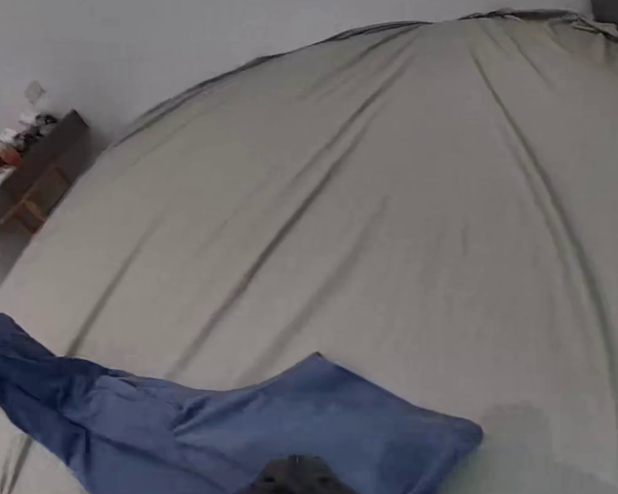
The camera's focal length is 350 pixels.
- Which of the two, point (305, 331) or point (374, 122), is further from the camera?
- Farther: point (374, 122)
- Which of point (275, 262) and point (212, 367) is at the front, depth-wise?
- It looks like point (212, 367) is nearer.
- Looking at this photo, would you say point (72, 190) is nearer to the camera than point (477, 211)?
- no
- How far from point (212, 367) is point (72, 190)?
- Roughly 1250mm.
- Would point (8, 430) be more than 970mm from the camera in this shot?
- no
